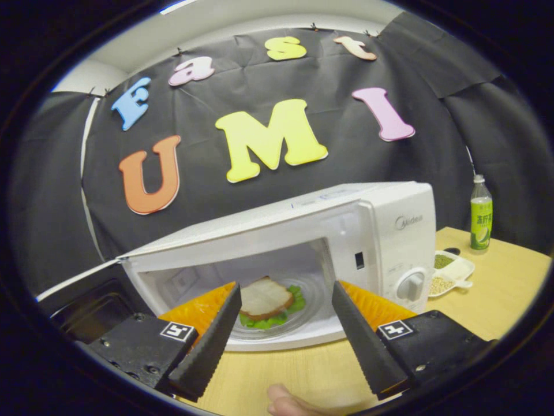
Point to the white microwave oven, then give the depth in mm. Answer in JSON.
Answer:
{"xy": [400, 222], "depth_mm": 147}

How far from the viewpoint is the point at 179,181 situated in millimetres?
594

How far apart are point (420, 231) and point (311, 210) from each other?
122mm

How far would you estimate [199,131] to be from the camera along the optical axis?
1.948 ft

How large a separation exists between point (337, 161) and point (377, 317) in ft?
1.879

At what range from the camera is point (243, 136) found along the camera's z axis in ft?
1.953

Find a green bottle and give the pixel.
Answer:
(480,215)

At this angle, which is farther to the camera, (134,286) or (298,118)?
(298,118)

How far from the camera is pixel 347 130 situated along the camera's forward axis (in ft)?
1.844

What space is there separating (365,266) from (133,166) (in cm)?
84.0

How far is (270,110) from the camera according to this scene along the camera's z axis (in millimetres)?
588

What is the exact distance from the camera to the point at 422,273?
14.9 cm

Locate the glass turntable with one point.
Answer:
[310, 298]

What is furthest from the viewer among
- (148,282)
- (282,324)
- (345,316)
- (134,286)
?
(282,324)

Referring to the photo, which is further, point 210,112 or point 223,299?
point 210,112

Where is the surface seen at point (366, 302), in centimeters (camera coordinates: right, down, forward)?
(6.0, 7.2, 9.7)

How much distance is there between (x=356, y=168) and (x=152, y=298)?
25.96 inches

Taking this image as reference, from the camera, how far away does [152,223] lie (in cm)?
58.8

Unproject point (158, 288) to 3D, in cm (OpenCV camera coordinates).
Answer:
(-19.0, 14.4, 21.9)

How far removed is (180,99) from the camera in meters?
0.571
